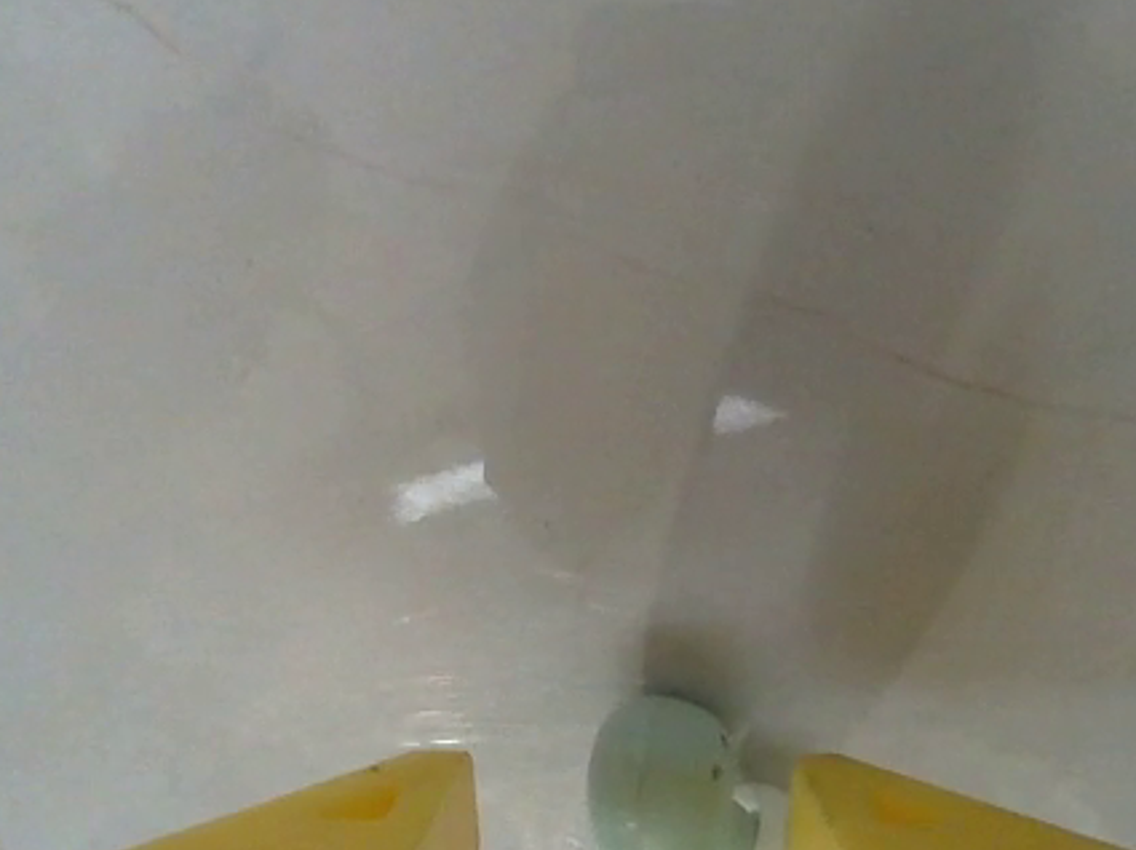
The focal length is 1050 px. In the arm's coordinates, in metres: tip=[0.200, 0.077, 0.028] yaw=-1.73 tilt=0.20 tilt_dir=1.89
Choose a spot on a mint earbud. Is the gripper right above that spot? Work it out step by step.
Mint earbud: pixel (669, 797)
Going straight down, the gripper lands at: (649, 725)
Offset right in the picture ~ 0.002 m
Offset up in the picture ~ -0.006 m
Picture right, in the arm's axes = (cos(yaw), sin(yaw)) = (cos(-1.73), sin(-1.73)) = (-0.159, -0.987)
Picture up, in the arm's axes = (-sin(yaw), cos(yaw)) = (0.987, -0.159)
Move = offset right * picture right + offset up * picture up = 0.002 * (-0.159, -0.987) + (-0.006) * (0.987, -0.159) = (-0.006, -0.001) m
Target = tip + move = (0.200, 0.077) + (-0.006, -0.001) = (0.194, 0.076) m
Length of the move = sqrt((-0.006)**2 + (-0.001)**2) = 0.006 m
Lined up (within 0.02 m)? 0.006 < 0.02, so yes
